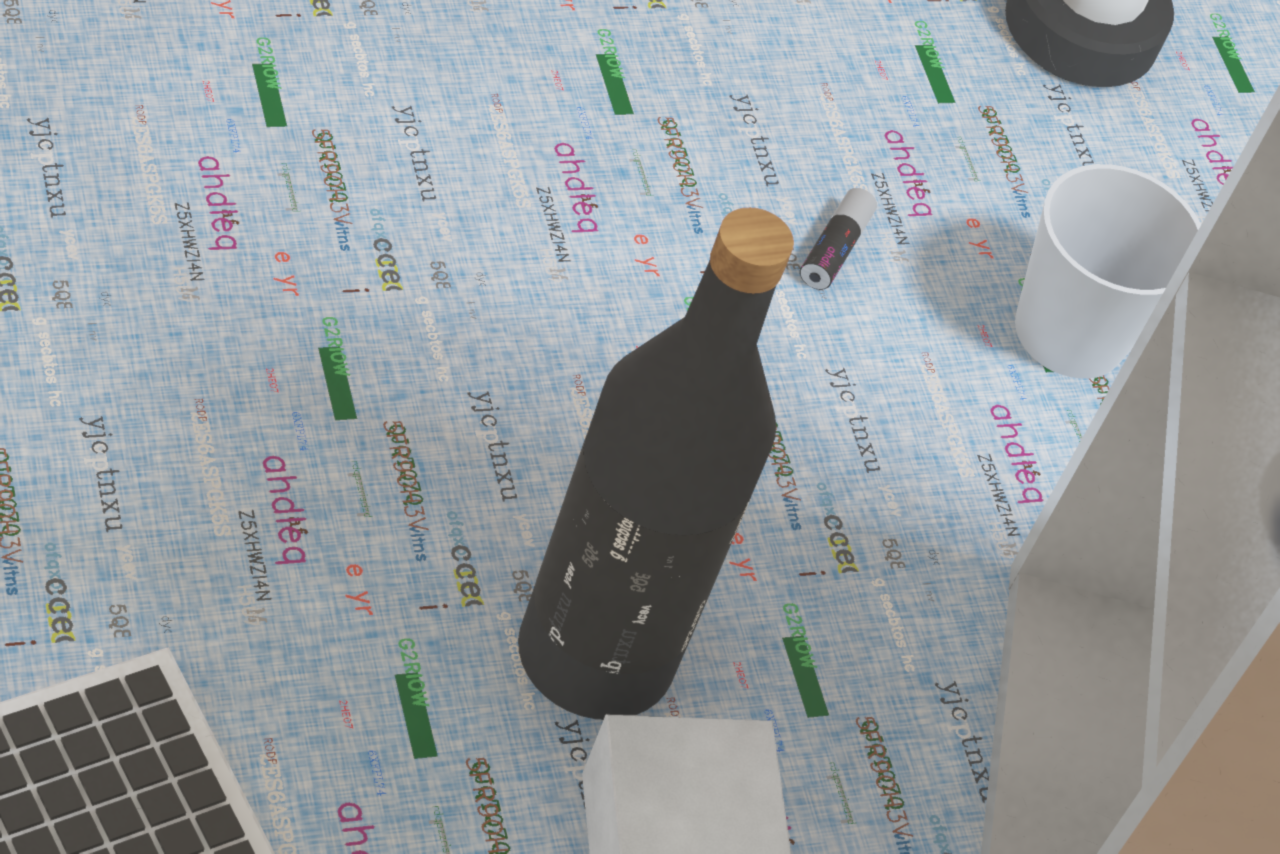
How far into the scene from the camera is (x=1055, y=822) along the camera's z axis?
139.5 cm

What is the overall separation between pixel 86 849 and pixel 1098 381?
604 millimetres

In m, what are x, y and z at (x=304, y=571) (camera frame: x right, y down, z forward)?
(-0.156, 0.067, 1.406)

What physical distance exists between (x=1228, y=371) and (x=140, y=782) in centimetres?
49.7

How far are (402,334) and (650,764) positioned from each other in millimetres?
294

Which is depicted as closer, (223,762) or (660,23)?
(223,762)

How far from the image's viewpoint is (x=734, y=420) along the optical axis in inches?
48.77

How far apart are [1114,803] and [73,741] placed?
0.480 meters

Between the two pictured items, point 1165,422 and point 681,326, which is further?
point 1165,422

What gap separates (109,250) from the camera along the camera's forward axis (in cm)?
149.6

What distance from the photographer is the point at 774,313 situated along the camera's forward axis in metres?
1.568

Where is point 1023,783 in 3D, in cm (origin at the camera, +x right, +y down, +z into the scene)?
(17.9, 16.6, 140.4)

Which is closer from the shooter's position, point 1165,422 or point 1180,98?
point 1165,422

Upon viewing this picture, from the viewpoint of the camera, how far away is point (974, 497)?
1.523 m

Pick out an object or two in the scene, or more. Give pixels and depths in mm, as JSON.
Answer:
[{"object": "cup", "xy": [1112, 245], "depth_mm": 1596}, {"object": "bottle", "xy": [659, 489], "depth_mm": 1254}]

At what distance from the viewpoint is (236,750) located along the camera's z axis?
1.340 meters

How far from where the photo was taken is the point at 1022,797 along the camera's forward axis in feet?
4.591

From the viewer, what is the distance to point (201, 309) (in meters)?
1.486
